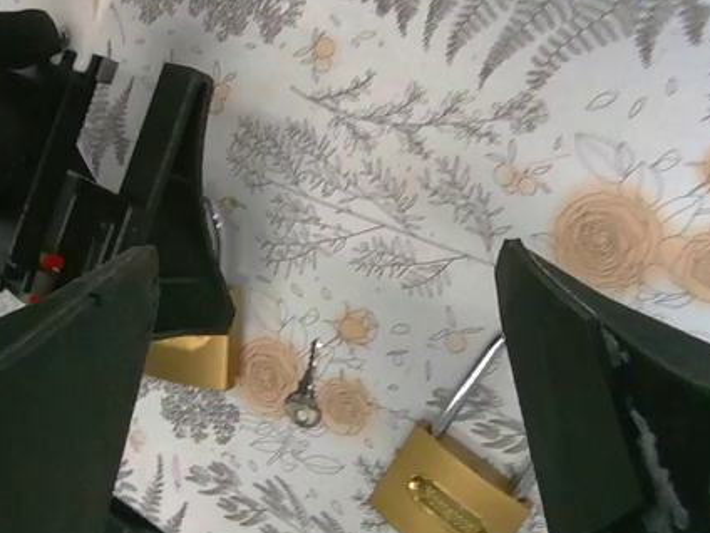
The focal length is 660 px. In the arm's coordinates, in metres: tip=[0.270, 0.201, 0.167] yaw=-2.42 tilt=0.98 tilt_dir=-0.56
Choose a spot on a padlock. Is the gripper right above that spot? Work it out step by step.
Padlock: at (442, 496)
Where the gripper would land: (472, 236)
Gap right in the image ~ -0.011 m
Gap up in the image ~ -0.110 m
Image right, in the arm's axes = (cos(yaw), sin(yaw)) = (cos(-2.42), sin(-2.42)) = (-0.751, -0.661)
Image up, in the arm's axes = (-sin(yaw), cos(yaw)) = (0.661, -0.751)
Move = gap right * image right + gap up * image up = -0.011 * (-0.751, -0.661) + (-0.110) * (0.661, -0.751) = (-0.064, 0.090) m
New position = tip + move = (0.270, 0.201) + (-0.064, 0.090) = (0.206, 0.291) m
Length of the move = sqrt((-0.064)**2 + 0.090**2) = 0.110 m
Lined up (within 0.02 m)? 0.110 >= 0.02, so no
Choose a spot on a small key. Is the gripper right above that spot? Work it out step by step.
Small key: at (302, 404)
Where the gripper would land: (472, 236)
Gap right in the image ~ -0.085 m
Gap up in the image ~ -0.083 m
Image right, in the arm's axes = (cos(yaw), sin(yaw)) = (cos(-2.42), sin(-2.42)) = (-0.751, -0.661)
Image up, in the arm's axes = (-sin(yaw), cos(yaw)) = (0.661, -0.751)
Move = gap right * image right + gap up * image up = -0.085 * (-0.751, -0.661) + (-0.083) * (0.661, -0.751) = (0.009, 0.119) m
New position = tip + move = (0.270, 0.201) + (0.009, 0.119) = (0.279, 0.320) m
Length of the move = sqrt(0.009**2 + 0.119**2) = 0.119 m
Lined up (within 0.02 m)? 0.119 >= 0.02, so no
